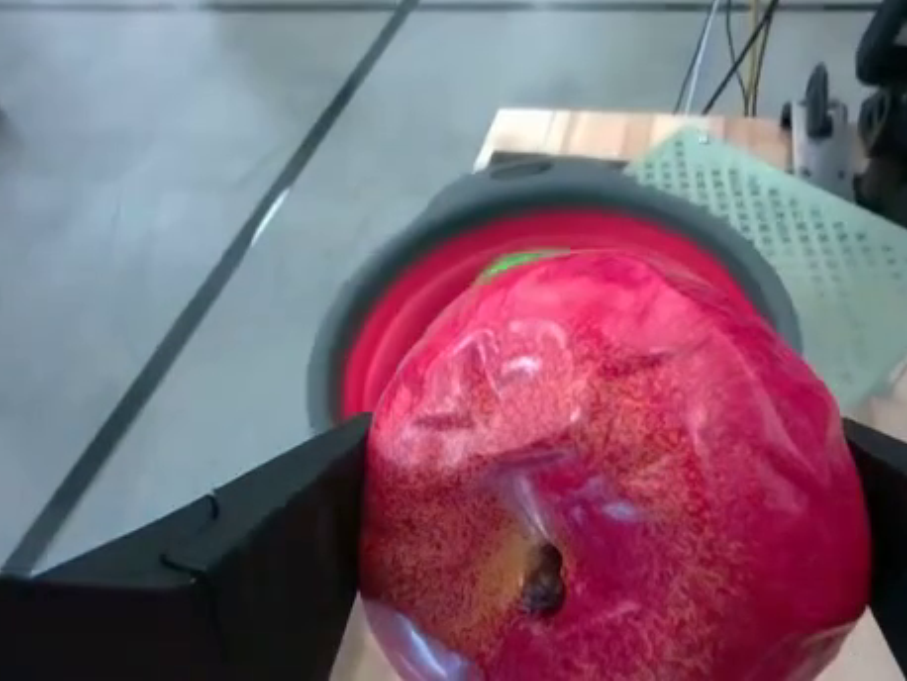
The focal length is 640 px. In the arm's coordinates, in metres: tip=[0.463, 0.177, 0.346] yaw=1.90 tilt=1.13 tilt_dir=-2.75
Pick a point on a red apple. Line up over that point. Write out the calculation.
Red apple: at (610, 472)
Where the gripper would land: (603, 442)
Error right in the image ≈ 0.001 m
Error up in the image ≈ -0.022 m
Image right, in the arm's axes = (cos(yaw), sin(yaw)) = (cos(1.90), sin(1.90)) = (-0.323, 0.946)
Image up, in the arm's axes = (-sin(yaw), cos(yaw)) = (-0.946, -0.323)
Move = error right × image right + error up × image up = 0.001 × (-0.323, 0.946) + (-0.022) × (-0.946, -0.323) = (0.020, 0.008) m
New position = tip + move = (0.463, 0.177) + (0.020, 0.008) = (0.483, 0.185) m
Length of the move = √(0.020² + 0.008²) = 0.022 m
Lined up to begin with (within 0.02 m)? 0.022 ≥ 0.02, so no
